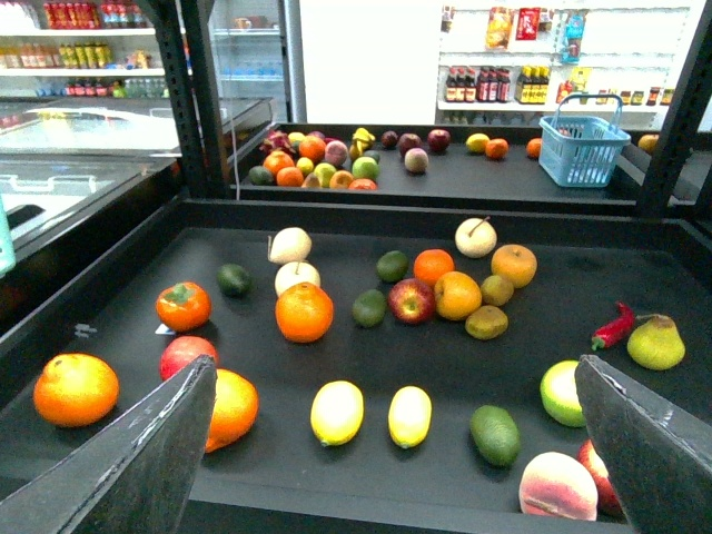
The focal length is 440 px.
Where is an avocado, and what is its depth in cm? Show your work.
Pixel: (495, 435)
Edge pixels: (495, 405), (495, 466)
Size in the image = 466 - 405 = 61 px
True size: about 7.2 cm
Distance = focal length * true size / size in the image = 440 * 7.2 / 61 = 51.9 cm
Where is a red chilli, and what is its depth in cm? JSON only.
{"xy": [612, 325], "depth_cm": 72.7}
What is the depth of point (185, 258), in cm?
97.4
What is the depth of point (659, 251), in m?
0.970
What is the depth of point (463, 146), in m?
1.819
